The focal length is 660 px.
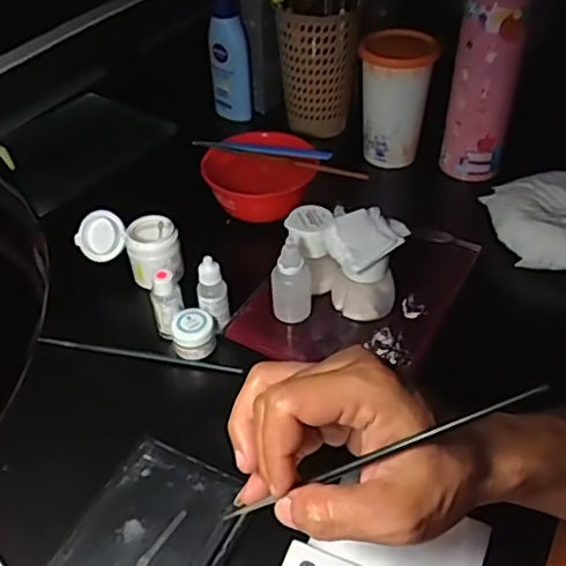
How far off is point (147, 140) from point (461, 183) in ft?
1.20

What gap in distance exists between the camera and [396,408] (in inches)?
11.57

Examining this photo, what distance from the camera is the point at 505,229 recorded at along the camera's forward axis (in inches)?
22.92

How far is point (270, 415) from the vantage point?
0.29m

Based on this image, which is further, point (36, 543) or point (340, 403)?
point (36, 543)

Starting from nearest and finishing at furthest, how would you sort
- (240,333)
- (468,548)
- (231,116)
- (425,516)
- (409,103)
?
(425,516) < (468,548) < (240,333) < (409,103) < (231,116)

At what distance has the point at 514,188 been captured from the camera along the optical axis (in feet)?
1.98

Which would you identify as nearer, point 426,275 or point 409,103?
point 426,275

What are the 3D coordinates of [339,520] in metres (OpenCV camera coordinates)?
(0.024, 0.101, 0.284)

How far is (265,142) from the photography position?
64.7 cm

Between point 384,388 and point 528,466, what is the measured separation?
9.2cm

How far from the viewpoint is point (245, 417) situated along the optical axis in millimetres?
332

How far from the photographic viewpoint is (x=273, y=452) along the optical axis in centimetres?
29.6

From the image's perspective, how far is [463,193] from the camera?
2.225 ft

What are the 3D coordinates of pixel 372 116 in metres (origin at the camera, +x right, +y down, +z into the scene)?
(0.090, -0.168, 0.659)

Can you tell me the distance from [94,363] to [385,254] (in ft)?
0.80

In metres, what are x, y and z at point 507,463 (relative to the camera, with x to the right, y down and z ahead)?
(0.110, 0.088, 0.323)

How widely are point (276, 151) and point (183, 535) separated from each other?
368mm

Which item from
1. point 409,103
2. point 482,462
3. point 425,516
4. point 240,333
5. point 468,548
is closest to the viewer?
point 425,516

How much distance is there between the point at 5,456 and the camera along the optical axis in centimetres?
45.7

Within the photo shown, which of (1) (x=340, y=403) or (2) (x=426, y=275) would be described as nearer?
(1) (x=340, y=403)

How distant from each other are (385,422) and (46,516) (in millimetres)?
262

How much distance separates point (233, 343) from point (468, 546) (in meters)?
0.23
